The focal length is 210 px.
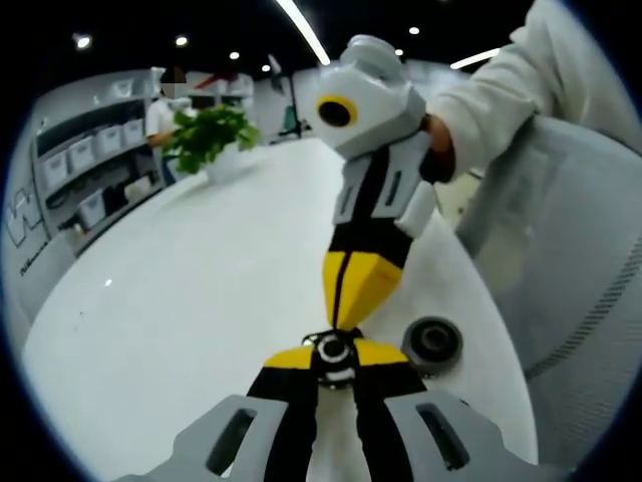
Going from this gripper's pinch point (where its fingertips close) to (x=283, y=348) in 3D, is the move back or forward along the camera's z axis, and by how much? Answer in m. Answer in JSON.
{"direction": "forward", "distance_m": 0.029}

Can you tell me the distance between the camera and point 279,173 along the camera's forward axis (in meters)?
0.616

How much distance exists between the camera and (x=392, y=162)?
0.127 metres

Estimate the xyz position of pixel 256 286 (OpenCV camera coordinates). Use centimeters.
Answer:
(-7.2, 4.1, 20.6)

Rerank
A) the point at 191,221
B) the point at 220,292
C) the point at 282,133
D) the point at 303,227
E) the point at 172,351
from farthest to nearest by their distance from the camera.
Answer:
1. the point at 282,133
2. the point at 191,221
3. the point at 303,227
4. the point at 220,292
5. the point at 172,351

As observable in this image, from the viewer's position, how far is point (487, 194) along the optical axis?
205 mm

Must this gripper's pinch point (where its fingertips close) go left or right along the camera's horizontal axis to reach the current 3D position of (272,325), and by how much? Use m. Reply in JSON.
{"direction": "left", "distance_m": 0.049}

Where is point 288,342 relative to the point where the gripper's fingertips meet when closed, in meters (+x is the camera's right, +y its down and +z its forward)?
(-0.033, 0.015, 0.033)

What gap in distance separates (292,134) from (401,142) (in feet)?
6.484

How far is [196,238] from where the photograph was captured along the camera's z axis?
31.9 cm

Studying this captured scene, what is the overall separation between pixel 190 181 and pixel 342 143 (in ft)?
3.436

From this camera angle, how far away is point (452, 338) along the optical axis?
0.110 metres

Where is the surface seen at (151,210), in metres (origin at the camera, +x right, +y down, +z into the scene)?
(-0.646, -0.133, 0.579)

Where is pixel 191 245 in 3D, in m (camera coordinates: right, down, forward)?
(-0.225, -0.002, 0.300)

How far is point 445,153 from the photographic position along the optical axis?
0.149 m

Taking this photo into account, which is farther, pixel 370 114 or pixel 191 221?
pixel 191 221

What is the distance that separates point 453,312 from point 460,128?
0.533 ft

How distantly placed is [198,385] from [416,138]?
0.773ft

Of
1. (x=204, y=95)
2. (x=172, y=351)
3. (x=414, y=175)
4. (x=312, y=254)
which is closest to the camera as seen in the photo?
(x=414, y=175)

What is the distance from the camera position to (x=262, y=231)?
0.305 metres

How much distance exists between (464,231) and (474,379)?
198 mm

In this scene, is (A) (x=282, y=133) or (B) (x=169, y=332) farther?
(A) (x=282, y=133)

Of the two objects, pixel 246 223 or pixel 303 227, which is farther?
pixel 246 223

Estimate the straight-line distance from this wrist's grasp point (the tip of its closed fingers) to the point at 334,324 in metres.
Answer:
0.014

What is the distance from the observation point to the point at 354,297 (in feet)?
0.367

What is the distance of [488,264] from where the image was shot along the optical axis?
19.6cm

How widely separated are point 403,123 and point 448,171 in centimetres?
8.0
